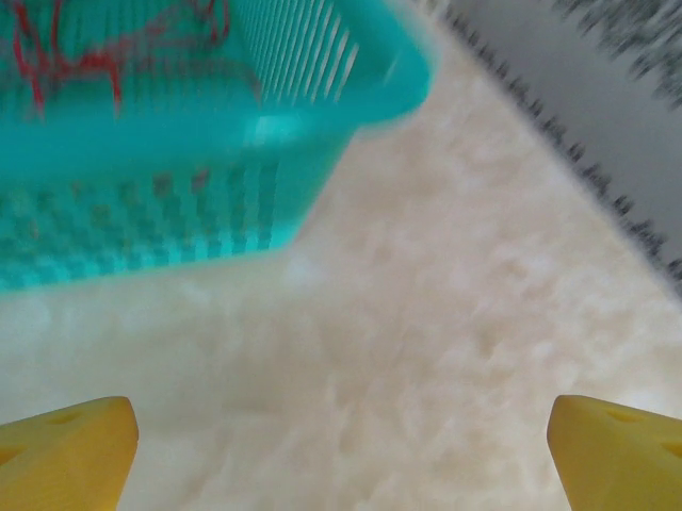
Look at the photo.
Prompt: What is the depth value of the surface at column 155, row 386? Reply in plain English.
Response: The surface at column 155, row 386 lies at roughly 16.1 centimeters from the camera.

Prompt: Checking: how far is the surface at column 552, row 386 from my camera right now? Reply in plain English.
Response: The surface at column 552, row 386 is at a depth of 18.2 centimeters.

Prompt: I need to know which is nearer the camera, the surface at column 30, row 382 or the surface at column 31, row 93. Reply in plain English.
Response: Between the surface at column 30, row 382 and the surface at column 31, row 93, the one that comes first in depth is the surface at column 30, row 382.

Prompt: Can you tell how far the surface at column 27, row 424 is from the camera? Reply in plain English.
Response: Seen from the camera, the surface at column 27, row 424 lies at a depth of 7.6 centimeters.

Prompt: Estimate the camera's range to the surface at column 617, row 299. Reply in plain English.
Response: From the viewpoint of this photo, the surface at column 617, row 299 is 21.5 centimeters away.

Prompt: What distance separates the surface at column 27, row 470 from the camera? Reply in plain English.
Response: Looking through the camera, the surface at column 27, row 470 is about 6.3 centimeters away.

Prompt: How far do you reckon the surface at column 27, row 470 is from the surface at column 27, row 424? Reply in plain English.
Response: From the surface at column 27, row 470 to the surface at column 27, row 424 it is 1.7 centimeters.

